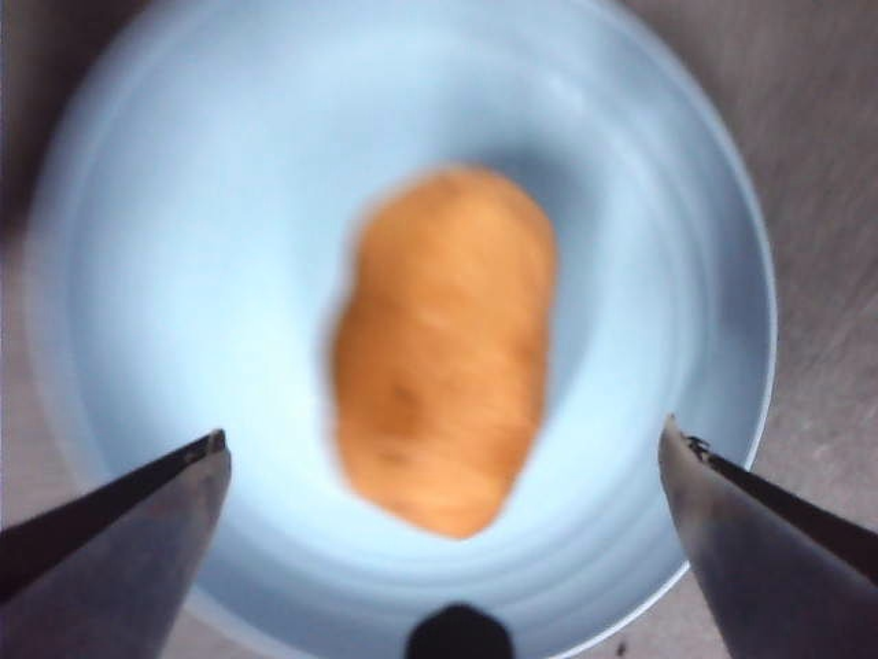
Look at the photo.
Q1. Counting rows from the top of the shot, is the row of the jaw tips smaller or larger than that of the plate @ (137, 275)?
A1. larger

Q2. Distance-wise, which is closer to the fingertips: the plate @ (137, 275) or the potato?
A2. the potato

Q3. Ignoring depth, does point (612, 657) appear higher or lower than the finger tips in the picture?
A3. lower

